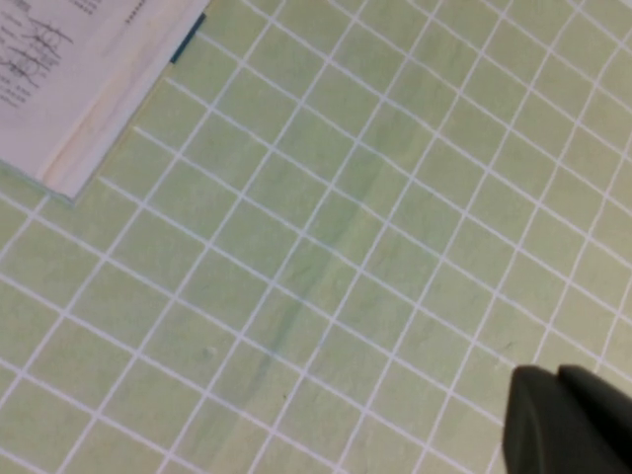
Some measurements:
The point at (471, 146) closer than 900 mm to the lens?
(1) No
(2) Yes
2
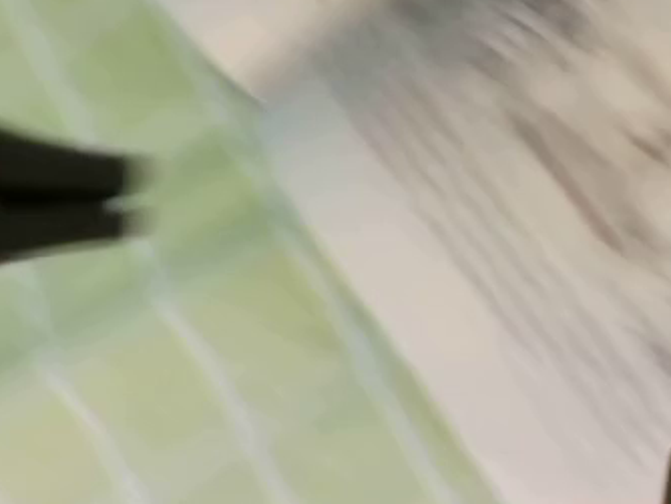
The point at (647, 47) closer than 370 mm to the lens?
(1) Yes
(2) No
1
